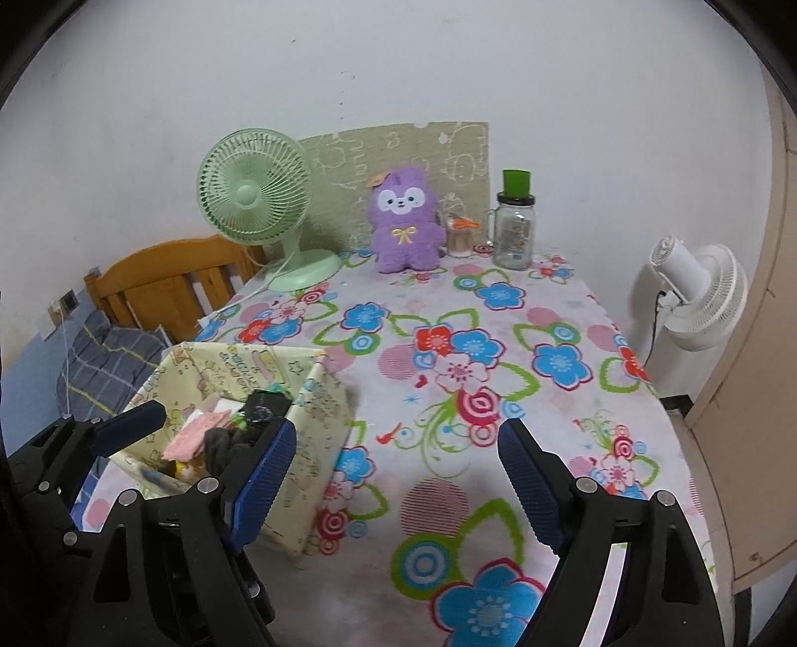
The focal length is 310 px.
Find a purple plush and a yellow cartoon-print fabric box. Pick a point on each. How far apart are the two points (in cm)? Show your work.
Purple plush: at (408, 234), depth ≈ 53.9 cm
Yellow cartoon-print fabric box: at (195, 372), depth ≈ 29.9 cm
Difference in the image plane ≈ 34.3 cm
Depth difference = 53.9 - 29.9 = 24.0 cm
Total distance = sqrt(difference in the image plane^2 + depth difference^2) = sqrt(34.3^2 + 24.0^2) = 41.9 cm
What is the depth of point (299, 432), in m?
0.20
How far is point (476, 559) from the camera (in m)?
0.18
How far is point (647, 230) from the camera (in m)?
0.55
